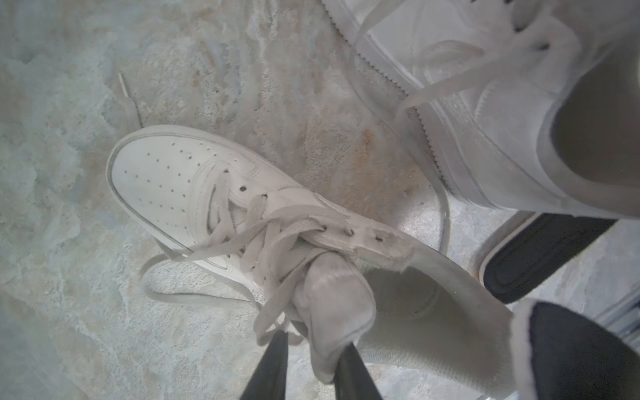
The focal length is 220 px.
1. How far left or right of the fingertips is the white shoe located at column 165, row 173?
With respect to the gripper tips, the lateral displacement of the white shoe located at column 165, row 173 is 10 centimeters left.
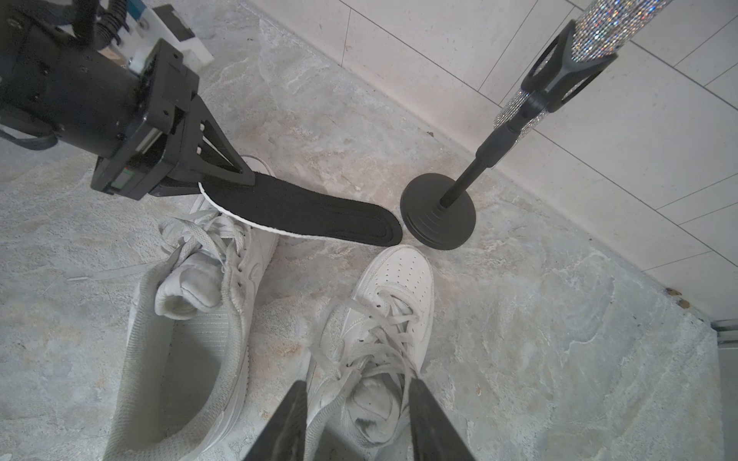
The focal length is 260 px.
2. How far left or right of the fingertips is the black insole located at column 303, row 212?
With respect to the gripper tips, the lateral displacement of the black insole located at column 303, row 212 is 6 centimeters left.
